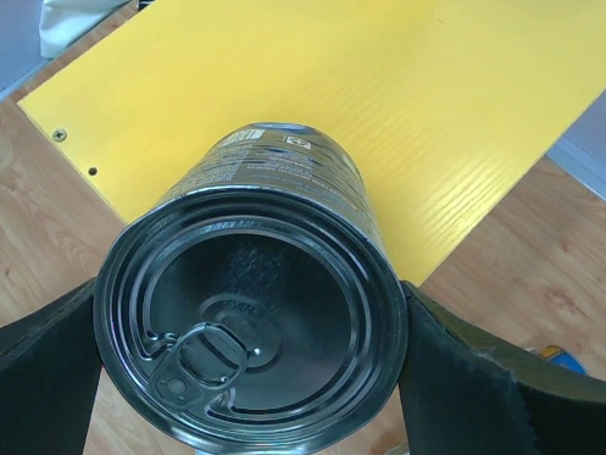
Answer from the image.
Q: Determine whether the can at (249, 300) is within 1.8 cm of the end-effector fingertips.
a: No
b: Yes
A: a
